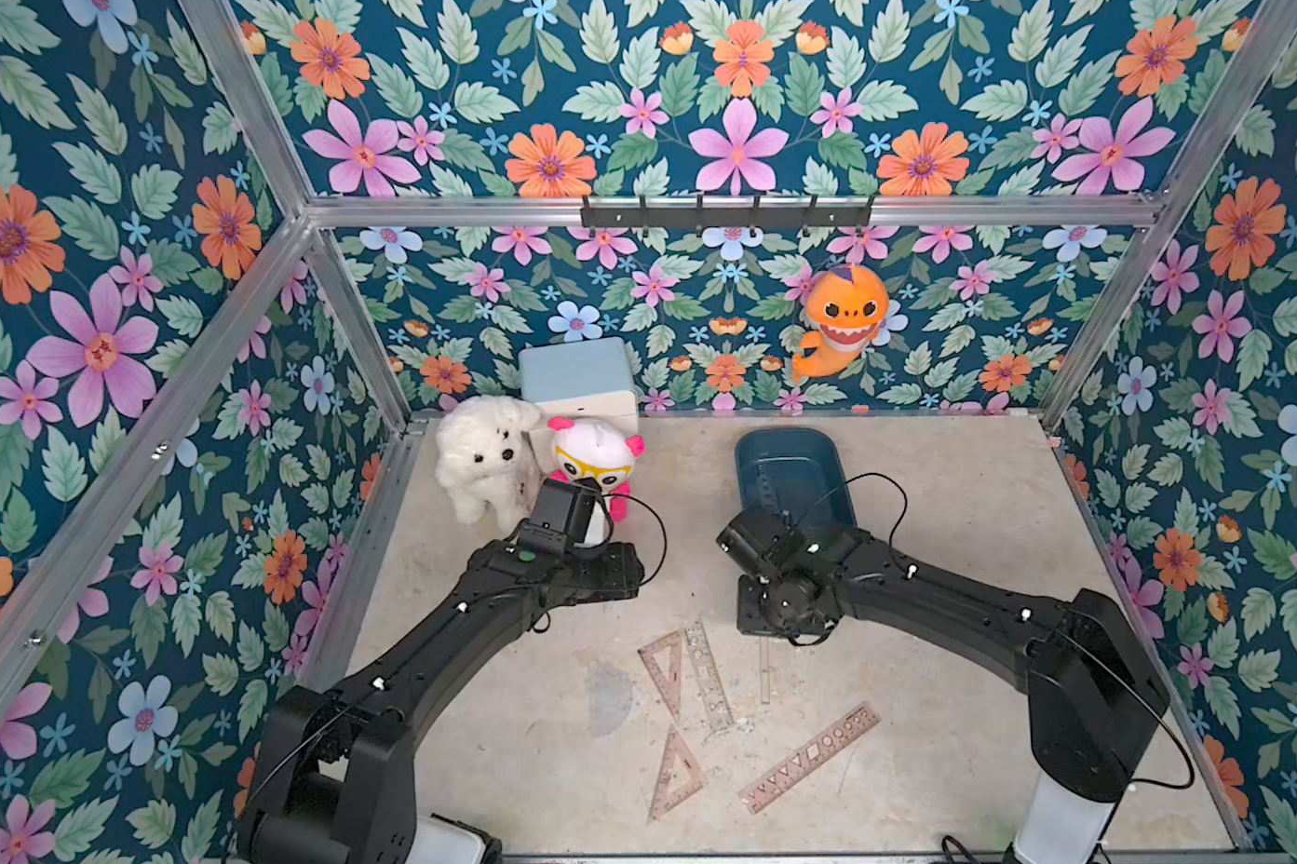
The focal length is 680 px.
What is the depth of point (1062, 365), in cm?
118.6
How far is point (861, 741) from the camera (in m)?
0.865
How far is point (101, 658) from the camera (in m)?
0.664
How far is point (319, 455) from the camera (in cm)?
104.5
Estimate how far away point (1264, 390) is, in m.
0.811
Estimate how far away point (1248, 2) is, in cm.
77.6
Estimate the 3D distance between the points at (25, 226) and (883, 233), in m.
0.960
